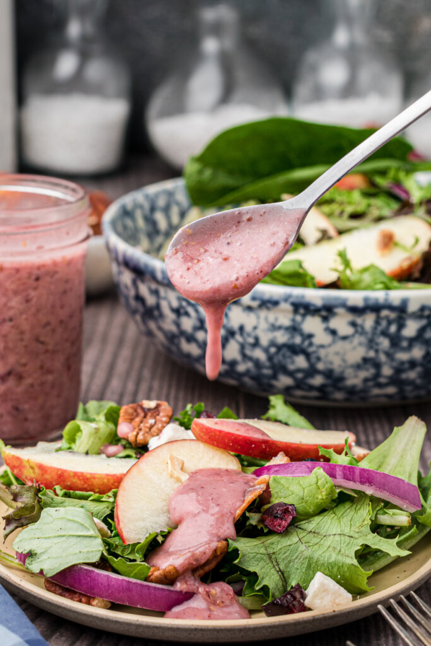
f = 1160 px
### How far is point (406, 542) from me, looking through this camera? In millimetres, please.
446 millimetres.

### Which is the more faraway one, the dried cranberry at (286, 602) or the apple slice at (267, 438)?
The apple slice.

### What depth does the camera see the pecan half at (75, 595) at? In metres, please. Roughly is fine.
0.42 metres.

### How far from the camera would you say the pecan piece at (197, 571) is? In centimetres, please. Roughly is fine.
41 centimetres.

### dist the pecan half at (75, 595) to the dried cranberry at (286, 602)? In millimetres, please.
77 millimetres.

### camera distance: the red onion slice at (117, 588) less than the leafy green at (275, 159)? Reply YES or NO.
YES.

